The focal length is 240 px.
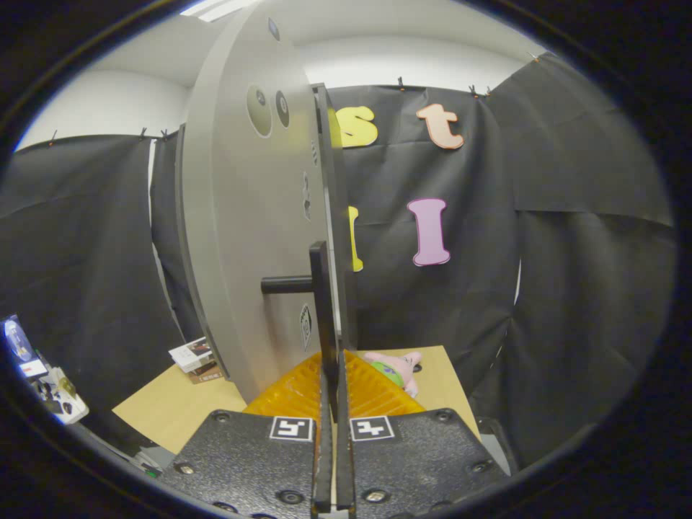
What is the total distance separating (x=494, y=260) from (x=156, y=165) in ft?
6.452

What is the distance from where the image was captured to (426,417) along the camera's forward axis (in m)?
0.062

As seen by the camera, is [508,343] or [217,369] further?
[508,343]

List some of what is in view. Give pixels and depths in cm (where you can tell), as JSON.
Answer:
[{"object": "edge-on grey cabinet door", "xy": [244, 238]}, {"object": "light wooden tabletop", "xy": [179, 407], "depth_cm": 49.2}]

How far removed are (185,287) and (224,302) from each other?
1246 millimetres

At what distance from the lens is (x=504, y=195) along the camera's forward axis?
90.0 centimetres

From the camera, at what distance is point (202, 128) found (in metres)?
0.073

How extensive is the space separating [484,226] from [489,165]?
34.7 cm

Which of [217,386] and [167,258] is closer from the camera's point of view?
[217,386]

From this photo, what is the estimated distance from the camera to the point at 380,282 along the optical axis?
1.030 m

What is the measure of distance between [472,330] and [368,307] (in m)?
0.573

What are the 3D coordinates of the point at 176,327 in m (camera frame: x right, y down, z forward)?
(-0.978, 0.448, 1.064)

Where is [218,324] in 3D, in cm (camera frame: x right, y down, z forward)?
(-5.7, 3.3, 9.1)

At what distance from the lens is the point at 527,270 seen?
34.25 inches

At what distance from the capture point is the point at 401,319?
106.0 centimetres

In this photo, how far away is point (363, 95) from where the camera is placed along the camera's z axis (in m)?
0.881

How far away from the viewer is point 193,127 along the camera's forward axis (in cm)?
7.3
